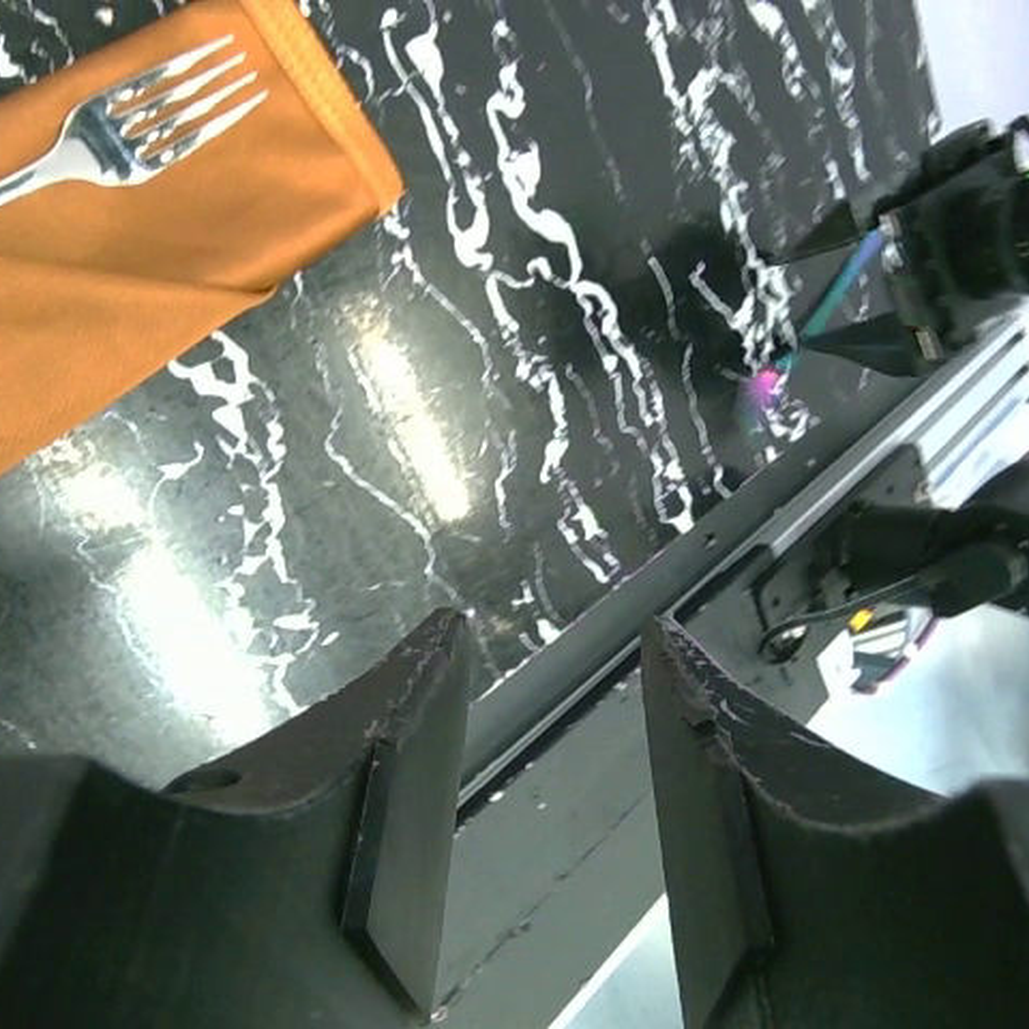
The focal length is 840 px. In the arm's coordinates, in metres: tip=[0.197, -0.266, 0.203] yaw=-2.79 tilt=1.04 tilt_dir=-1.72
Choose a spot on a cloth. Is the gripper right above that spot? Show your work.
Cloth: pixel (26, 316)
Spot straight below the gripper: (219, 568)
Error right in the image ≈ -0.063 m
Error up in the image ≈ 0.077 m
Image right, in the arm's axes = (cos(yaw), sin(yaw)) = (cos(-2.79), sin(-2.79)) = (-0.939, -0.344)
Image up, in the arm's axes = (-sin(yaw), cos(yaw)) = (0.344, -0.939)
Move = error right × image right + error up × image up = -0.063 × (-0.939, -0.344) + 0.077 × (0.344, -0.939) = (0.086, -0.051) m
Goal = tip + move = (0.197, -0.266) + (0.086, -0.051) = (0.283, -0.317) m
Distance to move = √(0.086² + (-0.051)²) = 0.100 m
Lined up (within 0.02 m)? 0.100 ≥ 0.02, so no
